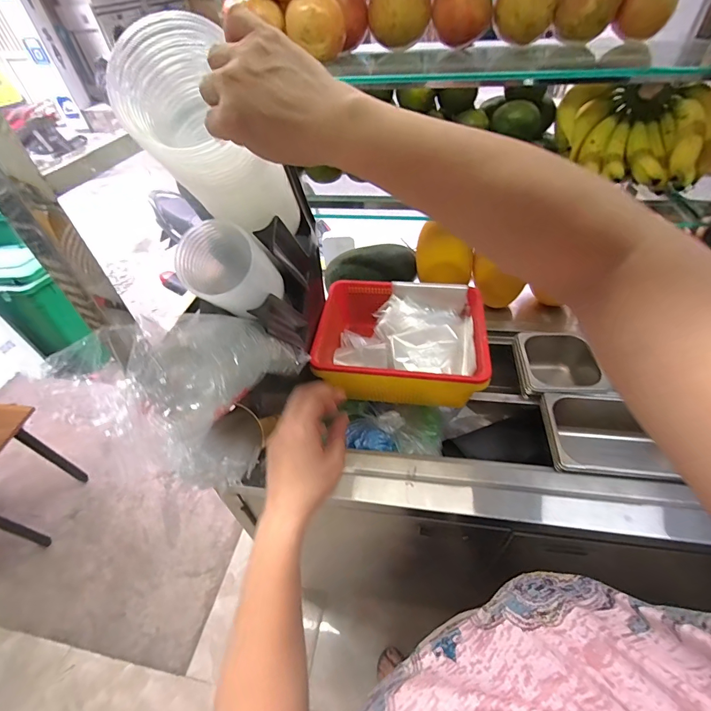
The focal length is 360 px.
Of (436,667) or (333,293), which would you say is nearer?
(436,667)

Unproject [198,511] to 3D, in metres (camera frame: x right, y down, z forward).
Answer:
(-0.652, 0.656, 1.518)

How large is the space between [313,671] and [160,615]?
1.859ft

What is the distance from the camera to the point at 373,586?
1214mm

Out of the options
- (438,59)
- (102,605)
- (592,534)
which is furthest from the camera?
(102,605)

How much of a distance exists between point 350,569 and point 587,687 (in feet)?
3.946

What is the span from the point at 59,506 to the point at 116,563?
1.146 feet

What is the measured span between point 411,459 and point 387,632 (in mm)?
886

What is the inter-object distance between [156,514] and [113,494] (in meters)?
0.226

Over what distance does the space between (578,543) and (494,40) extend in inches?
34.91

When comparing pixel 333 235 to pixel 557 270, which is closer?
pixel 557 270

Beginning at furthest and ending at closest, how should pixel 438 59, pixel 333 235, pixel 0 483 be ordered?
pixel 0 483 → pixel 333 235 → pixel 438 59

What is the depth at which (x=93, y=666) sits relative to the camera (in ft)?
3.808

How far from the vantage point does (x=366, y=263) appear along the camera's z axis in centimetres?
90.7

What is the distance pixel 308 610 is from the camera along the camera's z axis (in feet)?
3.874

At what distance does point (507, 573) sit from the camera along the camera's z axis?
1073 mm

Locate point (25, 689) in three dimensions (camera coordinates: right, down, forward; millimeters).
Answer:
(-1042, 1062, 1142)

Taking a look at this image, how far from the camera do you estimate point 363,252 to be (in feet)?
2.955

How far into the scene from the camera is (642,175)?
0.625 metres

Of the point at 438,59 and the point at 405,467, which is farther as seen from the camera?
the point at 438,59

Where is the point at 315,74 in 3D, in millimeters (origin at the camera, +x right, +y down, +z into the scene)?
(-25, -181, 244)

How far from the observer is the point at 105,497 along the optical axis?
4.975ft

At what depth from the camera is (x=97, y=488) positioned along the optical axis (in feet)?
5.005
